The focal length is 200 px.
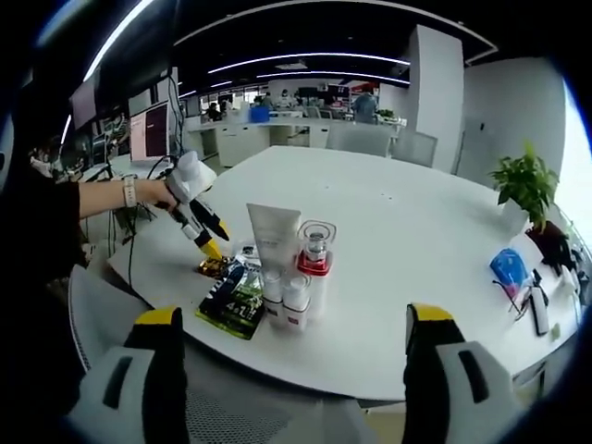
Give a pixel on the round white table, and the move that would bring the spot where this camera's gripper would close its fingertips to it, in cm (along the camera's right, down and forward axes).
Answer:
[398,222], offset (27.9, -5.5, 36.3)

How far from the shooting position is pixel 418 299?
0.288 meters

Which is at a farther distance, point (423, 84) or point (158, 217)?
point (423, 84)

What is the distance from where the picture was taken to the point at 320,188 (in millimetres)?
670

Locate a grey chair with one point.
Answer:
[102, 304]

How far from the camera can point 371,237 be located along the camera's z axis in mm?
443

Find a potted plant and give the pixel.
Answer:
[525, 185]

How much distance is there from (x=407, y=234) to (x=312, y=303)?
1.145 feet

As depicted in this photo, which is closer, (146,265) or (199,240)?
(199,240)

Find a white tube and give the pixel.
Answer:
(273,235)

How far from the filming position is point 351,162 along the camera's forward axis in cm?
93.1

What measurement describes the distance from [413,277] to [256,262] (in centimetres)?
32.3

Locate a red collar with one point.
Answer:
(314, 265)

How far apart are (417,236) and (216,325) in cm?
49.8

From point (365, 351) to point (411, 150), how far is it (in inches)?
78.72

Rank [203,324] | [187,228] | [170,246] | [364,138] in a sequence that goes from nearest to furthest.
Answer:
1. [203,324]
2. [187,228]
3. [170,246]
4. [364,138]

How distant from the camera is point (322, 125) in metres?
2.254

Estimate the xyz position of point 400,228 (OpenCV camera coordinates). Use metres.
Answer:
(0.288, 0.016, 0.471)

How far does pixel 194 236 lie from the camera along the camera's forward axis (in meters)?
0.314

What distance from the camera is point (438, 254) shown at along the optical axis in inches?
14.81

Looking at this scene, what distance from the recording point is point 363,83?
4.345 m

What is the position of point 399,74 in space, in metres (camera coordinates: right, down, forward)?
(2.927, -4.126, 3.668)
